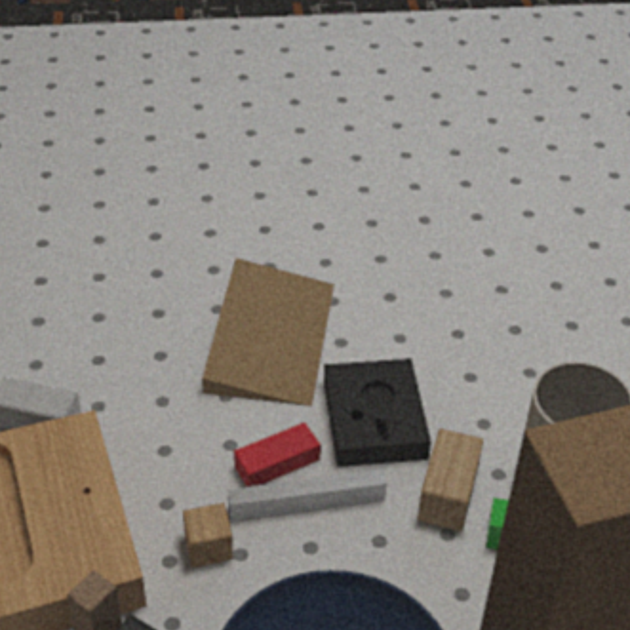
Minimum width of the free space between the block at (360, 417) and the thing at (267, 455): 1 cm
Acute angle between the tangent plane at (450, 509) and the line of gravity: 1 degree
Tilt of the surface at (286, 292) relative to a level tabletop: 12 degrees
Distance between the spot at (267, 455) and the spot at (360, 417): 8 cm
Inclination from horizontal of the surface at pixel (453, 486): 1 degree
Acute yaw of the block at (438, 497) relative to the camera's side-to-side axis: 74 degrees
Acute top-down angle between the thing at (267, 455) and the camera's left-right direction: 29 degrees
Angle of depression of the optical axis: 45 degrees
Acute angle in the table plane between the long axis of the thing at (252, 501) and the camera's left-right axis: 10 degrees
